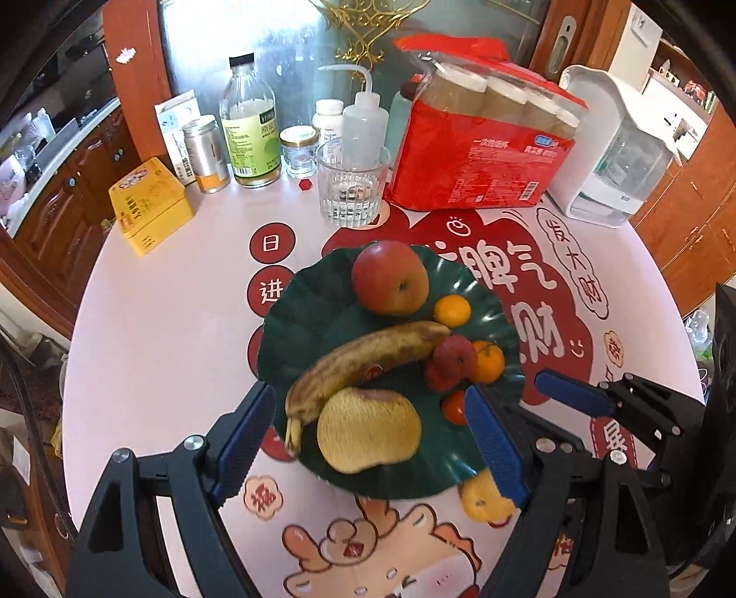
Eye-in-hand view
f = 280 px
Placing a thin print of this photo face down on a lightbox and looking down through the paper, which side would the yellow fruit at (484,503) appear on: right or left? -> Left.
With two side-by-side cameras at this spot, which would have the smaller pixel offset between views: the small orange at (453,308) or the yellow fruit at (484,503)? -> The small orange.
